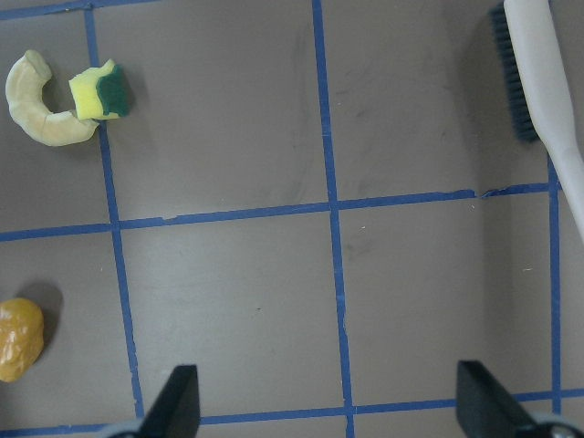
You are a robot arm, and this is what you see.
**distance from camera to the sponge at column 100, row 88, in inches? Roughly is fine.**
~16 inches

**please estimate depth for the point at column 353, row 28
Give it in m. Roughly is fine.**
~0.44 metres

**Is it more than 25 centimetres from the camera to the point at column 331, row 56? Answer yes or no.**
yes

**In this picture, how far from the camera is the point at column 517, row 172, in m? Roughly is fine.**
~0.46 metres

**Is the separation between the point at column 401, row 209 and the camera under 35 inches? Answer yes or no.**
yes

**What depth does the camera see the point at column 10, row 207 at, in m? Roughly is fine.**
~0.48 metres

